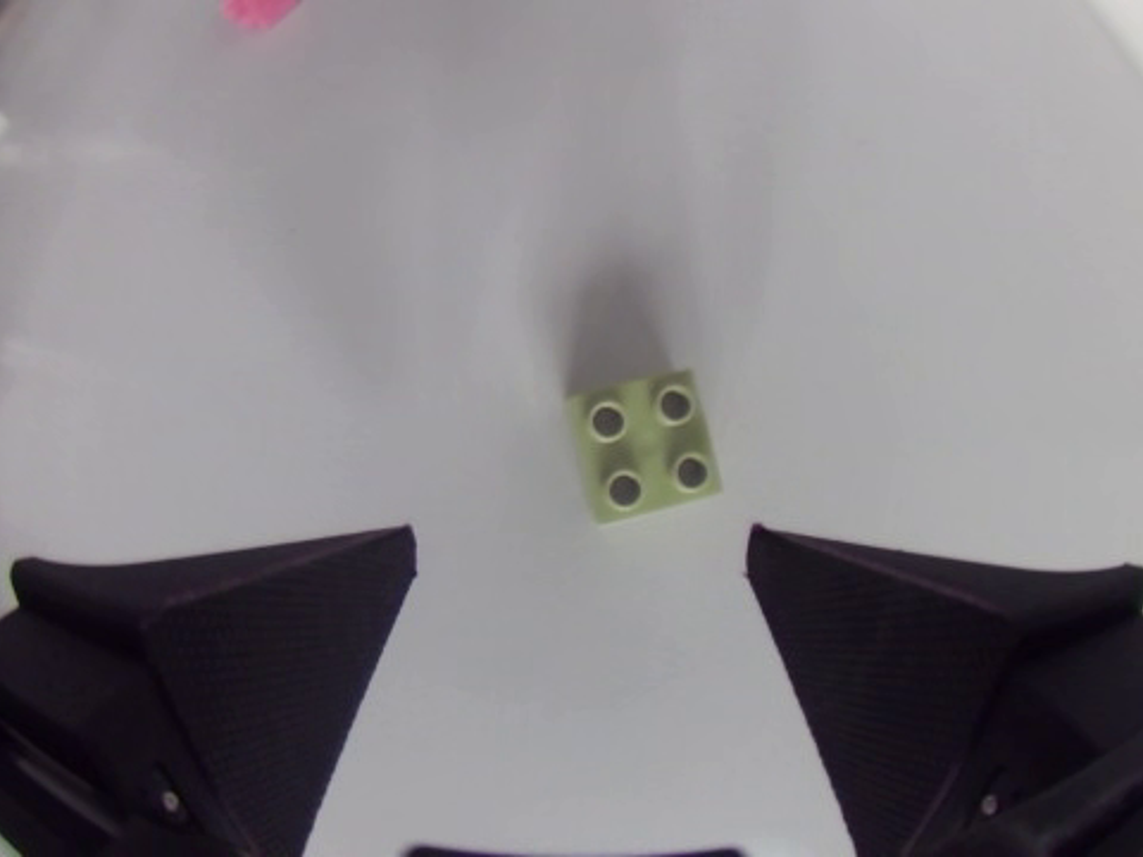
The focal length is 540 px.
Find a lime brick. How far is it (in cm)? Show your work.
Pixel: (646, 448)
Endpoints: (578, 461), (708, 429)
Size in pixels = sqrt((708 - 578)**2 + (461 - 429)**2) = 134 px
Real size ~ 3.2 cm
Distance = focal length * real size / size in pixels = 540 * 3.2 / 134 = 12.9 cm
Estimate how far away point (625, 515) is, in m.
0.124
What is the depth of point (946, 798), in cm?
3.8
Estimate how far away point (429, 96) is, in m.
0.153
